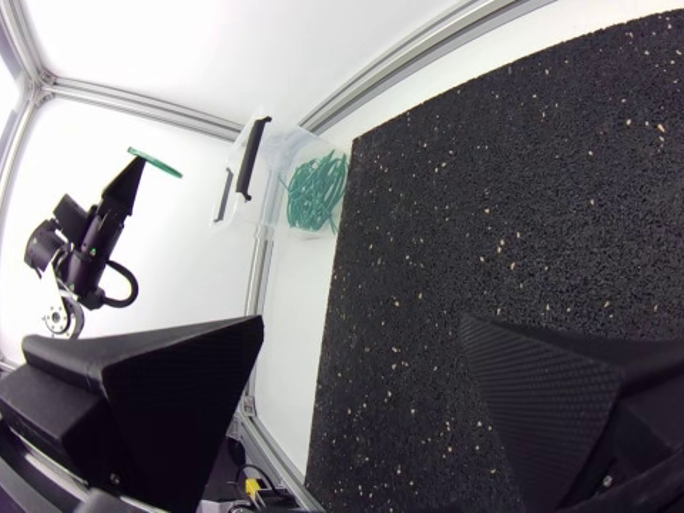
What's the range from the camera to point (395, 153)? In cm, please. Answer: Roughly 39.7 centimeters
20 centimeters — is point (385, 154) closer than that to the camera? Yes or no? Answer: No
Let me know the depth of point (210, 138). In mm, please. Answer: Roughly 749 millimeters
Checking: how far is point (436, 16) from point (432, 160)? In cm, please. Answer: Roughly 21.1 centimeters
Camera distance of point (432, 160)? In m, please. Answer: Roughly 0.335 meters
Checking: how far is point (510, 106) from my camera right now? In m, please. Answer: Roughly 0.249 meters
